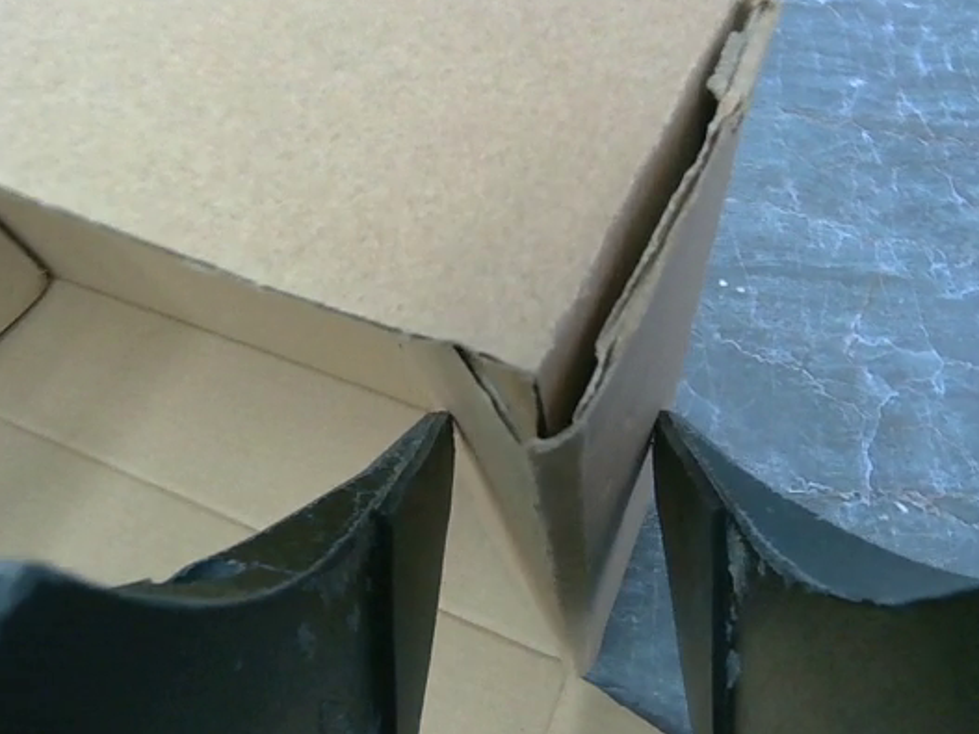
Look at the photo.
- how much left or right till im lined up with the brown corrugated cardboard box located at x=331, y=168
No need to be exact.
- Close to 3 cm to the left.
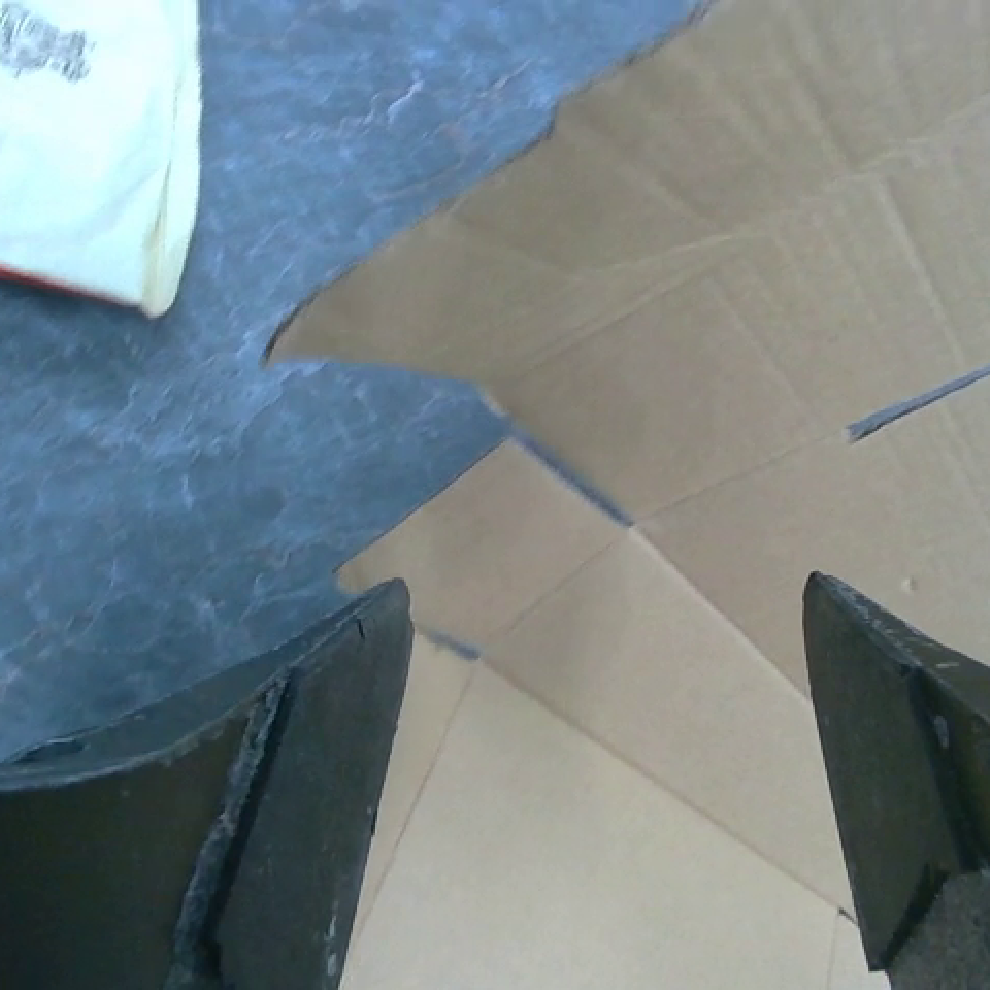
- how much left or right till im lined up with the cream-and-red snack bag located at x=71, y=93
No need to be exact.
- Close to 18 cm to the left.
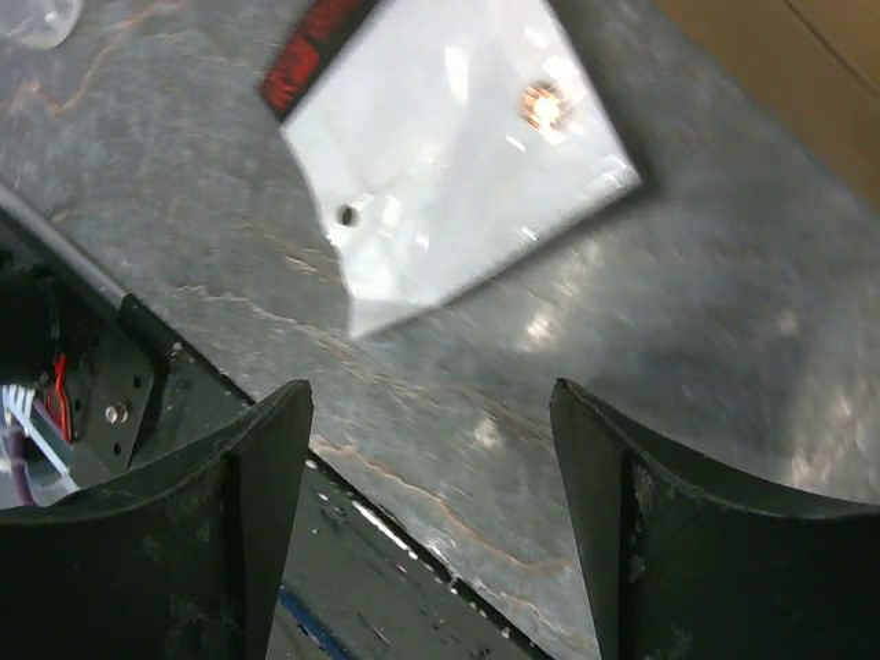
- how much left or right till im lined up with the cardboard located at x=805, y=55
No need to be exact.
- Close to 9 cm to the right.
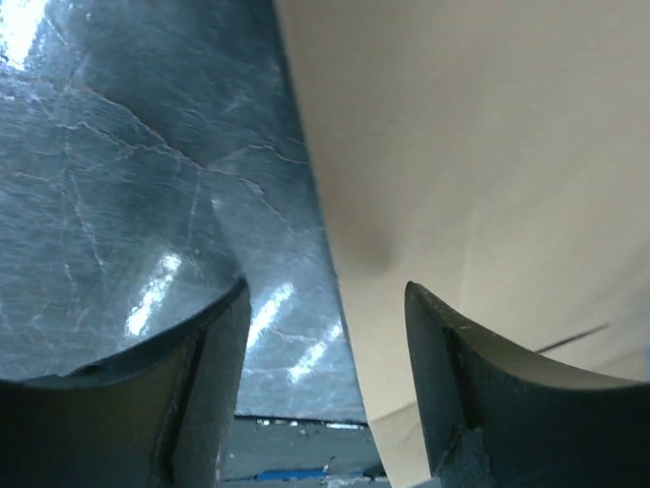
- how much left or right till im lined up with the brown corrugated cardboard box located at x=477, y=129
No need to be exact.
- Close to 5 cm to the right.
